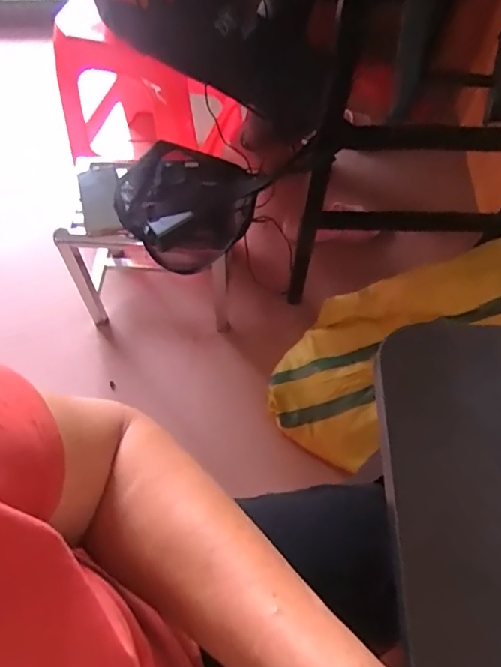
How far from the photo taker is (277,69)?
4.665 ft

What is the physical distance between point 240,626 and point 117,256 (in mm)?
1025

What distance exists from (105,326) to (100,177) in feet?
1.162

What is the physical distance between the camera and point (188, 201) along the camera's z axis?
88.9 cm

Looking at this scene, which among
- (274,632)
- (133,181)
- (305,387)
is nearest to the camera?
(274,632)

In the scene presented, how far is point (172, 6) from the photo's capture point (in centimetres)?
95.4

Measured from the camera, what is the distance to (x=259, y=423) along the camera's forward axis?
45.74 inches

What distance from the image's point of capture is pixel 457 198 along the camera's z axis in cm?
148.6

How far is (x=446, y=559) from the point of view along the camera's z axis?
0.968ft

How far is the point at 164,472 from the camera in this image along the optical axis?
31.6 centimetres

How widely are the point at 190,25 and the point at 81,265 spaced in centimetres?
56.2

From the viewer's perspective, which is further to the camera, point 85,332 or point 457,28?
point 85,332

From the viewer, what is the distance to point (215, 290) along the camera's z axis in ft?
4.088

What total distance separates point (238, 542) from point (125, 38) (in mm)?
1044

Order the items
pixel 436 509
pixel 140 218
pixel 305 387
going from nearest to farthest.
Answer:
pixel 436 509 < pixel 140 218 < pixel 305 387

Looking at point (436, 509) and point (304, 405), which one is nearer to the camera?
point (436, 509)

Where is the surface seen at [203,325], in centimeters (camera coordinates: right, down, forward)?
(-11.6, -1.9, 126.7)

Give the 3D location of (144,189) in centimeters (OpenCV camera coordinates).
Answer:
(-19.1, -25.7, 92.0)

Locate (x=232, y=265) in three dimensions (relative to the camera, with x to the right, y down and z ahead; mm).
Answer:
(-47, -172, 1318)

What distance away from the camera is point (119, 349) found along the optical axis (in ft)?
4.047

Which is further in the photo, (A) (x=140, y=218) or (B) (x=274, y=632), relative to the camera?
(A) (x=140, y=218)

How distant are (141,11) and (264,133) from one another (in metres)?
0.442

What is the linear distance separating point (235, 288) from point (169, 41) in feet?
1.824
